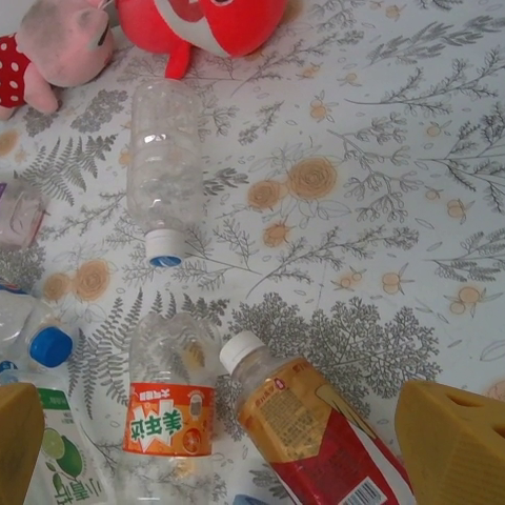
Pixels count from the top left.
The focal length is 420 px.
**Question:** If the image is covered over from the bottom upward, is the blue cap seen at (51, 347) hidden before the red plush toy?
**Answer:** yes

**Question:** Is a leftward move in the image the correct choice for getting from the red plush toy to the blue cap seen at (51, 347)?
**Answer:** yes

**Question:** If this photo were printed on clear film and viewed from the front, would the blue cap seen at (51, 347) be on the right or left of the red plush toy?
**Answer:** left

